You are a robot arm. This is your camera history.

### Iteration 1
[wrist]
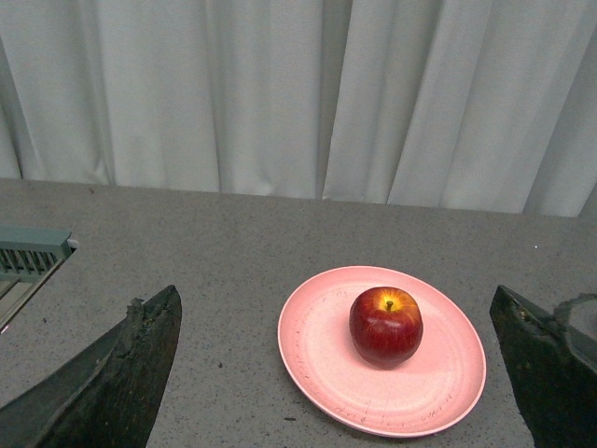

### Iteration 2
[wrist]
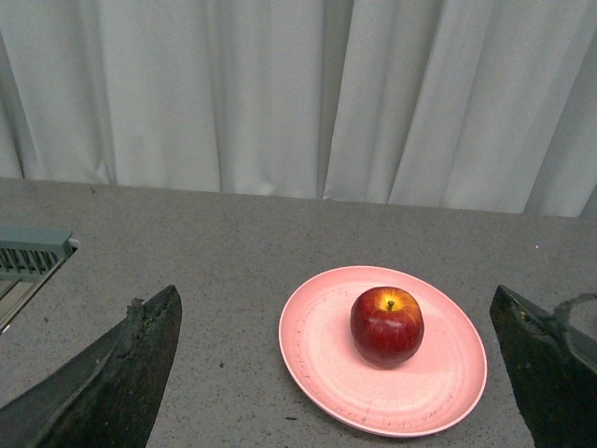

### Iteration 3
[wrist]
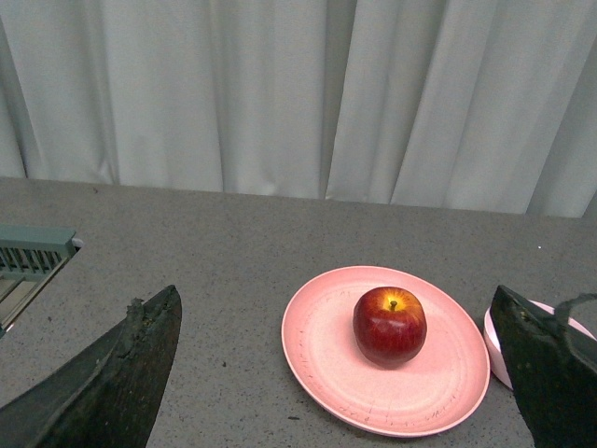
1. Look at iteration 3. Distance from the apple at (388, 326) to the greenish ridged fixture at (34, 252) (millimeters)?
~552 mm
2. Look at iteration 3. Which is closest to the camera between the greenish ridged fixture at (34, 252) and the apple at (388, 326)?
the apple
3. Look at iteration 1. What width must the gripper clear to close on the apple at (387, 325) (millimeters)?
~74 mm
